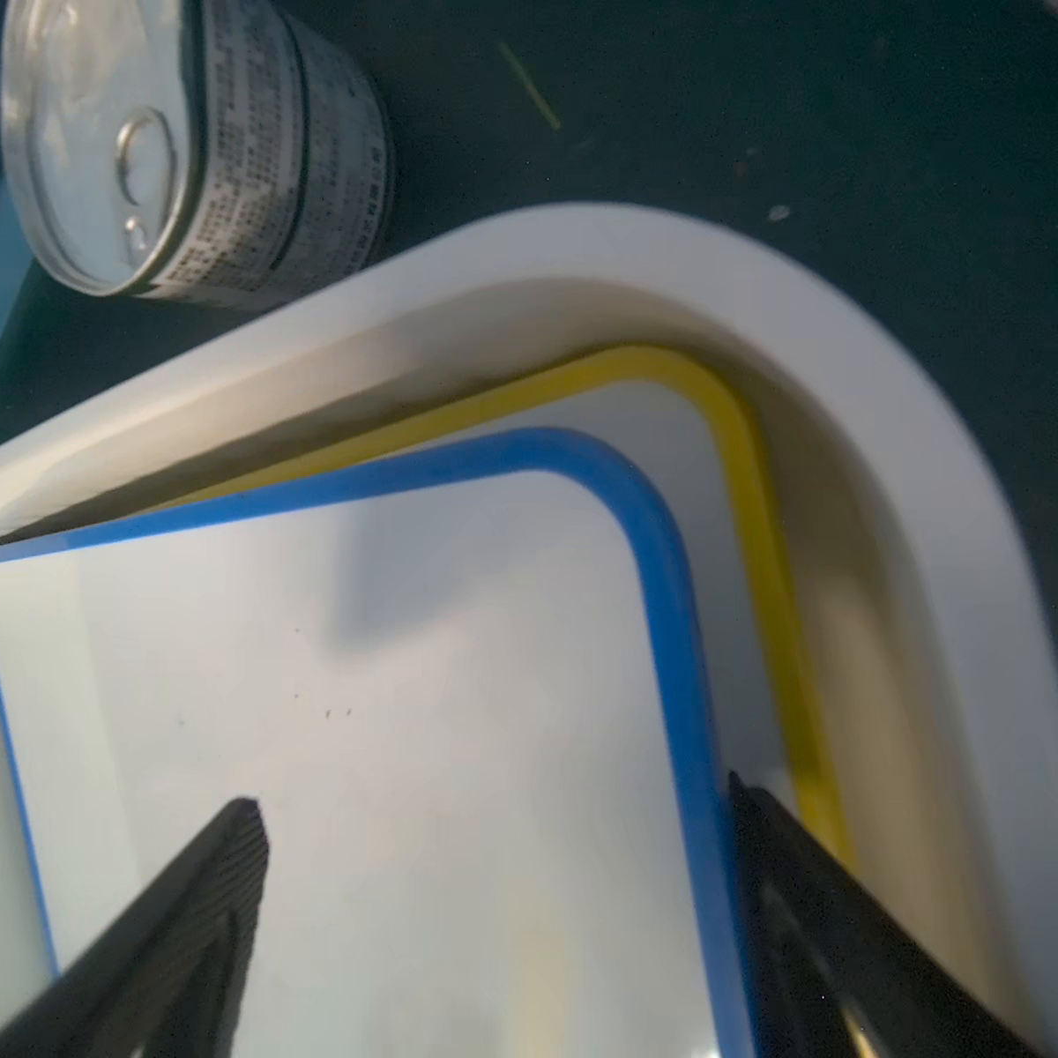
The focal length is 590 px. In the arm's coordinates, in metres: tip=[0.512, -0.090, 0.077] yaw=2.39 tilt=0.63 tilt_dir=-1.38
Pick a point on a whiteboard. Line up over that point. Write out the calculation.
Whiteboard: pixel (365, 687)
Spot straight below the gripper: (520, 798)
Offset right in the image ≈ -0.035 m
Offset up in the image ≈ 0.013 m
Image right, in the arm's axes = (cos(yaw), sin(yaw)) = (cos(2.39), sin(2.39)) = (-0.731, 0.683)
Image up, in the arm's axes = (-sin(yaw), cos(yaw)) = (-0.683, -0.731)
Move = offset right · image right + offset up · image up = -0.035 · (-0.731, 0.683) + 0.013 · (-0.683, -0.731) = (0.017, -0.033) m
New position = tip + move = (0.512, -0.090) + (0.017, -0.033) = (0.529, -0.123) m
Length of the move = √(0.017² + (-0.033)²) = 0.037 m
Lined up already (within 0.02 m)? 0.037 ≥ 0.02, so no
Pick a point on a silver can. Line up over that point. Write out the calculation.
Silver can: pixel (193, 156)
Spot straight below the gripper: (520, 798)
Offset right in the image ≈ -0.065 m
Offset up in the image ≈ 0.110 m
Image right, in the arm's axes = (cos(yaw), sin(yaw)) = (cos(2.39), sin(2.39)) = (-0.731, 0.683)
Image up, in the arm's axes = (-sin(yaw), cos(yaw)) = (-0.683, -0.731)
Move = offset right · image right + offset up · image up = -0.065 · (-0.731, 0.683) + 0.110 · (-0.683, -0.731) = (-0.028, -0.125) m
New position = tip + move = (0.512, -0.090) + (-0.028, -0.125) = (0.484, -0.215) m
Length of the move = √((-0.028)² + (-0.125)²) = 0.128 m
Lined up already (within 0.02 m)? 0.128 ≥ 0.02, so no
